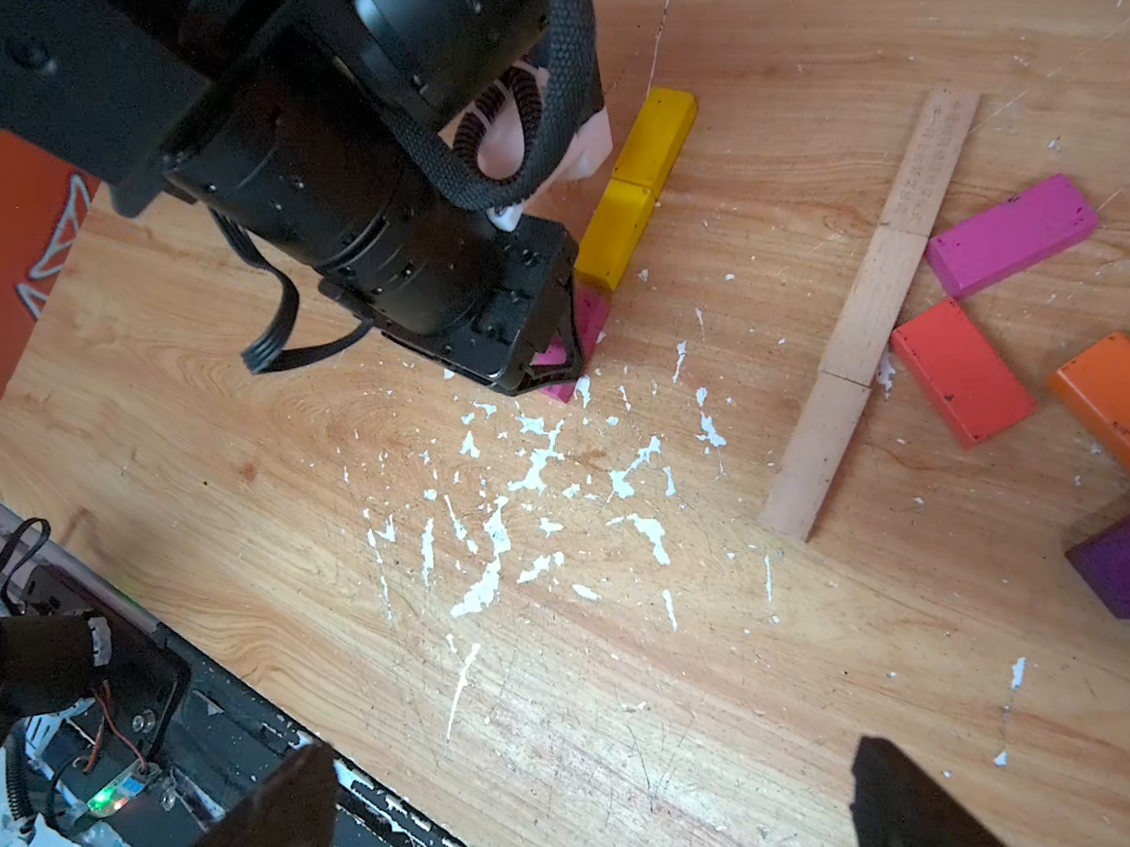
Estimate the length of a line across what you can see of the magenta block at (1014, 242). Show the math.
Real size ≈ 3.1 cm
Edge pixels: (997, 206), (1027, 267)
Size in pixels = √((1027 - 997)² + (267 - 206)²) = 68 px
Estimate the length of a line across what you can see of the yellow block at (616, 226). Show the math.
Real size ≈ 6.2 cm
Edge pixels: (590, 284), (635, 185)
Size in pixels = √((635 - 590)² + (284 - 185)²) = 109 px
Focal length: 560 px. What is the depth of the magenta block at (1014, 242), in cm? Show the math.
Depth = focal length × real size / size in pixels = 560 × 3.1 / 68 = 25.5 cm
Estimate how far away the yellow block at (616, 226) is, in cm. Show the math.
Depth = focal length × real size / size in pixels = 560 × 6.2 / 109 = 31.9 cm
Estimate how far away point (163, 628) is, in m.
0.407
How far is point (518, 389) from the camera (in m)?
0.288
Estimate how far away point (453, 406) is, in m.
0.364
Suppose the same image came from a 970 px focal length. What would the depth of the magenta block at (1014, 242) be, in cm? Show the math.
Depth = focal length × real size / size in pixels = 970 × 3.1 / 68 = 44.2 cm
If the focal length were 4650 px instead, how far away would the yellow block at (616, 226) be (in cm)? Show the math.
Depth = focal length × real size / size in pixels = 4650 × 6.2 / 109 = 264.5 cm
